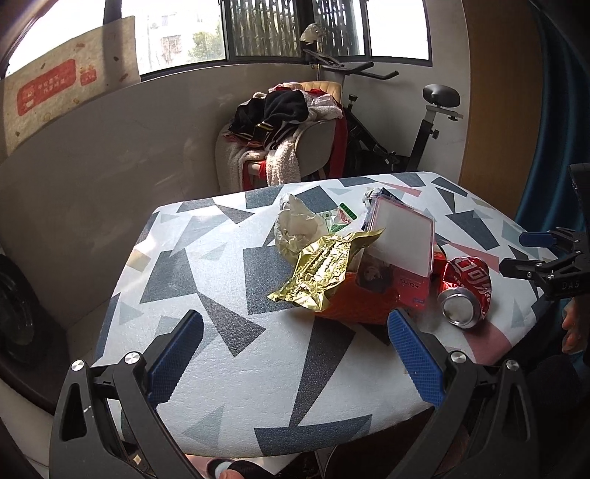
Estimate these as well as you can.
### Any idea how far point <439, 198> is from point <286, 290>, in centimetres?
50.0 cm

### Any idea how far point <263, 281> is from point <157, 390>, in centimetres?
28.0 cm

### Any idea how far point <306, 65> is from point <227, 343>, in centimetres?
180.7 cm

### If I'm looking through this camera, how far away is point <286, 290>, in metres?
0.263 m

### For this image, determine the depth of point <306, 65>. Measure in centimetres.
130.3 cm

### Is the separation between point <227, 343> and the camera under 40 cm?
Yep

